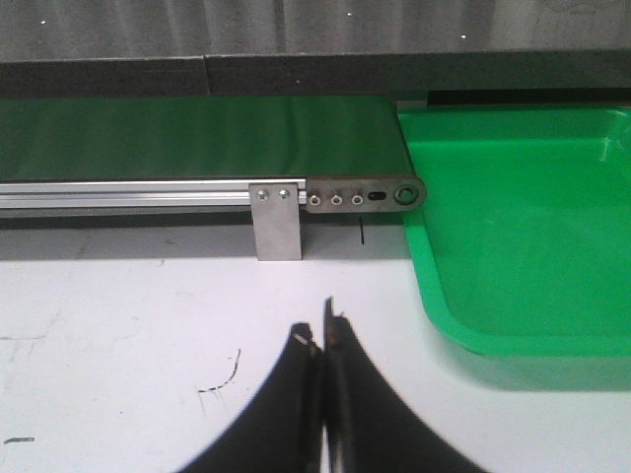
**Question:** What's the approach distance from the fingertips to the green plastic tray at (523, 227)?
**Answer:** 27 cm ahead.

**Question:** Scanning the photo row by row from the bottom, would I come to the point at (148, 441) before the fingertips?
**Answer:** Yes.

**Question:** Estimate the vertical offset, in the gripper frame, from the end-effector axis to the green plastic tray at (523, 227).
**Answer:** Move the gripper 7 cm down.

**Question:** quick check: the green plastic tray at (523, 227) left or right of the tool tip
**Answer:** That's right.

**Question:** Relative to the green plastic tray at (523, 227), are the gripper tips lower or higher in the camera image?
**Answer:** The gripper tips are lower in the camera image.

